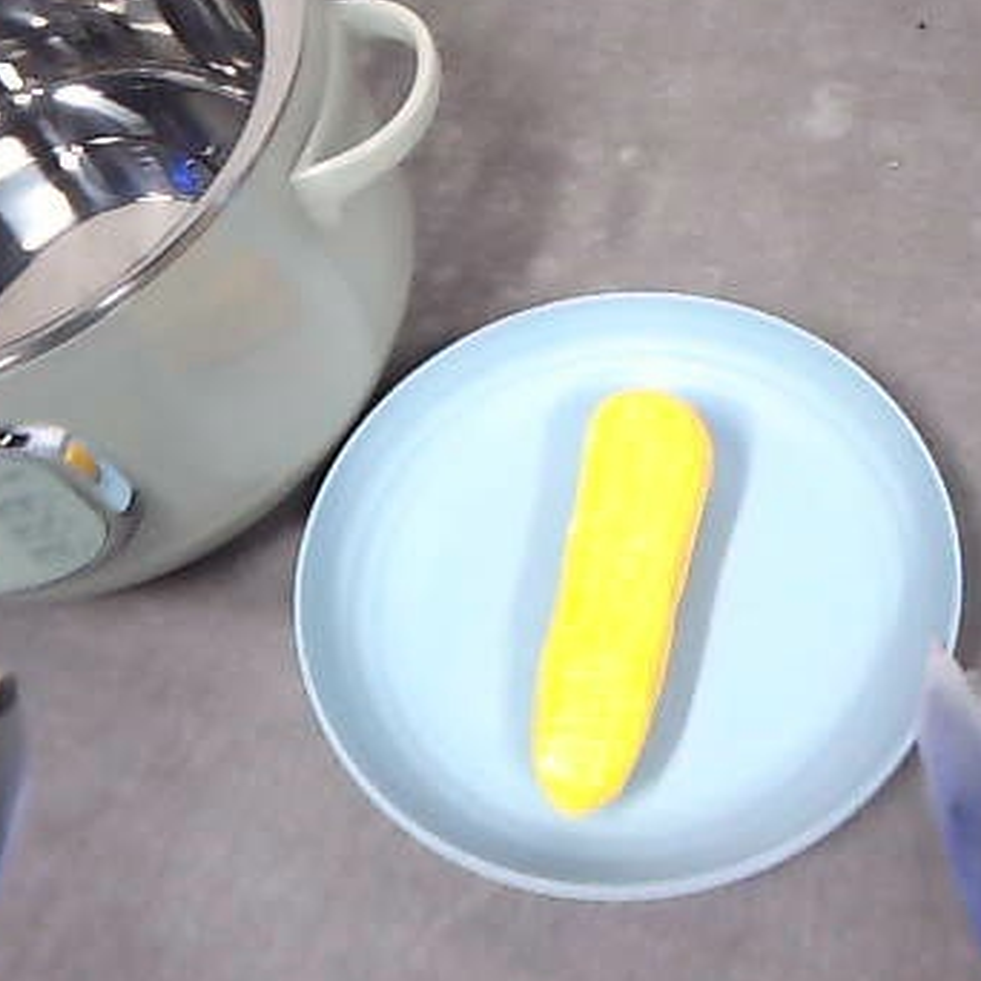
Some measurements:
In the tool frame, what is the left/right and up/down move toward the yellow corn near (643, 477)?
4.8 cm right, 7.1 cm down
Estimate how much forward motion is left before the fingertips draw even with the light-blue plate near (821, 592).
23.5 cm
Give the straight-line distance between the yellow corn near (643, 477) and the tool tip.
25.4 cm
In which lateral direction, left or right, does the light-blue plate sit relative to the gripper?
right
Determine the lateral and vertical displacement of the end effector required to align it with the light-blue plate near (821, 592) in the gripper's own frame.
10.3 cm right, 10.7 cm down
